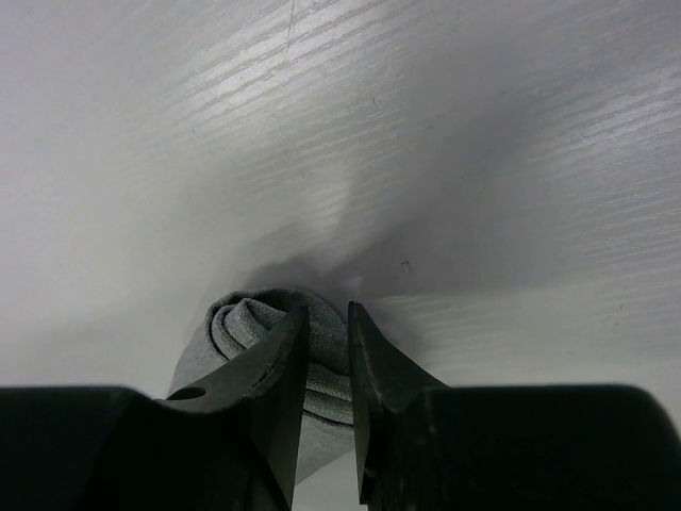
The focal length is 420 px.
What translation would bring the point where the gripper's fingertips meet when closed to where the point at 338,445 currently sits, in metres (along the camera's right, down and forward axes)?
(0.004, 0.055, 0.018)

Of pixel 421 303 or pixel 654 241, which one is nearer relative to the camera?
pixel 654 241

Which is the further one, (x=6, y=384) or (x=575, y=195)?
(x=6, y=384)

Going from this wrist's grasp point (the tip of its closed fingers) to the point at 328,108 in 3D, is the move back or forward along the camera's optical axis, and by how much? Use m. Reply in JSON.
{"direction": "back", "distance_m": 0.029}

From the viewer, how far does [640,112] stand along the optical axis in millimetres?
98

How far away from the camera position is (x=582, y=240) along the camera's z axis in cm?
12.2

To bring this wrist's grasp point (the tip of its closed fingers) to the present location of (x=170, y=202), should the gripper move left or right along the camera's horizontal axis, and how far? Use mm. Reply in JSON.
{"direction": "left", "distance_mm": 60}

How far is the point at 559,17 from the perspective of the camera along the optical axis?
9.2 centimetres

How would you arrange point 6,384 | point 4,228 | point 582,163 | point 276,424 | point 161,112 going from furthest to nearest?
1. point 6,384
2. point 4,228
3. point 161,112
4. point 582,163
5. point 276,424

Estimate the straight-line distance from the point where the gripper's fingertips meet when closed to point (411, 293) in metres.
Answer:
0.031

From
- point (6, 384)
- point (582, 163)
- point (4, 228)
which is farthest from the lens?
point (6, 384)

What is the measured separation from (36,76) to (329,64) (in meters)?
0.106

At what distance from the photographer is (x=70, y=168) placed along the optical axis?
0.164 m

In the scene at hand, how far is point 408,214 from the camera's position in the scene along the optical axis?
133mm

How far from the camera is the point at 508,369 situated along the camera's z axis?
0.162 m

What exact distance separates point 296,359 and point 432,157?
0.067m

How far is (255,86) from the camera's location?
0.400 ft

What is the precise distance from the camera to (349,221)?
14.1 cm

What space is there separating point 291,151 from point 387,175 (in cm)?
3.1

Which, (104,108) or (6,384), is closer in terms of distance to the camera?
(104,108)

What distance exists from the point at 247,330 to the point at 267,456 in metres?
0.087

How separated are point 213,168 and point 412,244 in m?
0.072

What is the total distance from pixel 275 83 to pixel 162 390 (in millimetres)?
211

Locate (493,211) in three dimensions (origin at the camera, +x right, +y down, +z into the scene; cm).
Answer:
(4.5, -1.4, 12.4)

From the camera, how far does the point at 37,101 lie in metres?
0.149

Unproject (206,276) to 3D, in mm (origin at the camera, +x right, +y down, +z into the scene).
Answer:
(-58, 8, 179)

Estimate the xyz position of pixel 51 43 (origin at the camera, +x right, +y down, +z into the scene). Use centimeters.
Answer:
(-9.3, -6.9, 13.3)
